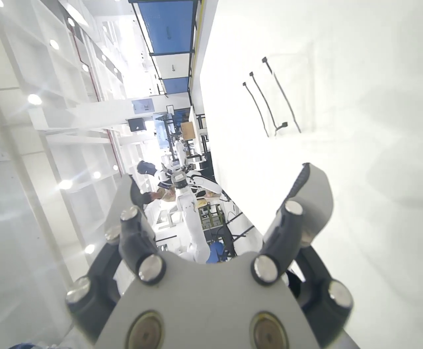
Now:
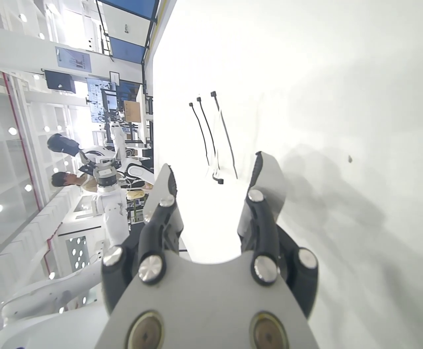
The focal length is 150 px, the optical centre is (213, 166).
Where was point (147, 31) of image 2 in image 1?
[188, 63]
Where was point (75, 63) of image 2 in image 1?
[144, 108]
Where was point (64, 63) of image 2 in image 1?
[138, 110]
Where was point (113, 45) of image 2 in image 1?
[166, 84]
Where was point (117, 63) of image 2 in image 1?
[170, 98]
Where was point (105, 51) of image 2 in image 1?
[161, 92]
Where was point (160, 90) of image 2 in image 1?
[210, 97]
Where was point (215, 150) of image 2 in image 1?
[272, 114]
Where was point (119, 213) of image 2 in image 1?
[193, 210]
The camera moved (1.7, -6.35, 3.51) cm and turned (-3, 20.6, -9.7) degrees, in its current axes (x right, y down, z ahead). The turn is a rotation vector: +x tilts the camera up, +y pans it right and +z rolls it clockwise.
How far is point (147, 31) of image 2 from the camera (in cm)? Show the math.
In image 1: (188, 63)
Lens distortion: small
Corrected for the turn = (188, 63) rotated by (3, -20.6, 9.7) degrees = (147, 30)
Shift in y = 30 - 31 = -1 px, too small to triangulate
Estimated depth ≈ 330.3 cm
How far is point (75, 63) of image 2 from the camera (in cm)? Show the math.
In image 1: (144, 108)
Lens distortion: too large to triangulate
Estimated depth ≈ 377.2 cm
